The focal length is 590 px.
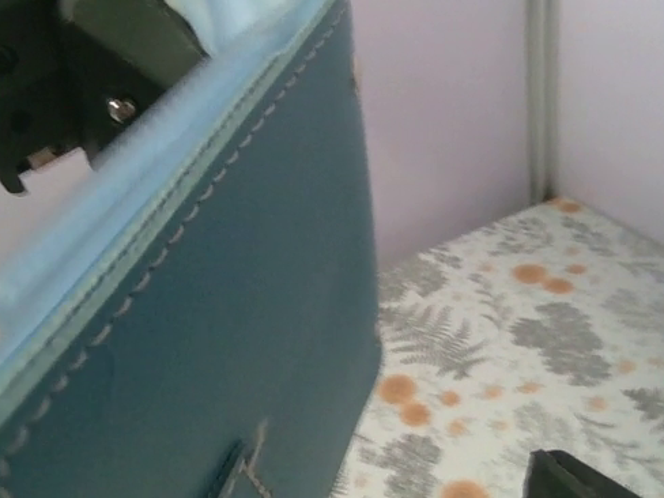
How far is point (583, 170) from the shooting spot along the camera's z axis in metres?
0.808

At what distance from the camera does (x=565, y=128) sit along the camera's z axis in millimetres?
812

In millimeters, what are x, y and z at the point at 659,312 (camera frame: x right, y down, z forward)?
(349, 68, 634)

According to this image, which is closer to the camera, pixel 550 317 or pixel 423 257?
pixel 550 317

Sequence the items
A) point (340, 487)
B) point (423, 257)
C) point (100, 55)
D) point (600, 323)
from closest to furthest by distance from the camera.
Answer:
point (100, 55)
point (340, 487)
point (600, 323)
point (423, 257)

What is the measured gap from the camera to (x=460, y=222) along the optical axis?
2.847 feet

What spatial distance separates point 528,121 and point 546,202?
13.0cm

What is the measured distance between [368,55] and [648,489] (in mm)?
524

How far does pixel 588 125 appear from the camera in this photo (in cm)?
76.5

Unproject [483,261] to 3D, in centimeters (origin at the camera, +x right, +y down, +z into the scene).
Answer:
(19.5, 1.8, 76.7)

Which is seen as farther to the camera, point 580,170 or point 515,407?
point 580,170

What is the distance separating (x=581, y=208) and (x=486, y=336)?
28.8cm

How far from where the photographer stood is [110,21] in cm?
13.0

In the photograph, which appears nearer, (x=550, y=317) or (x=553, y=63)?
(x=550, y=317)

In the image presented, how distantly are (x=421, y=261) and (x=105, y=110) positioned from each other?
2.204ft

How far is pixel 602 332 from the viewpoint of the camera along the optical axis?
62.6 centimetres

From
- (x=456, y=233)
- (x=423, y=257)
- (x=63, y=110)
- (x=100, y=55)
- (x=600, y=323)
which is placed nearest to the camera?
(x=100, y=55)

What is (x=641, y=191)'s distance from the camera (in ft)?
2.381

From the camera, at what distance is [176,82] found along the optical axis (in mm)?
129

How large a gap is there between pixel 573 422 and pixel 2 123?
53.4 centimetres

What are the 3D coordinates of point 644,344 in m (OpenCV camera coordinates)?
(0.316, 0.098, 0.600)

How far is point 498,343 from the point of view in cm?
64.2
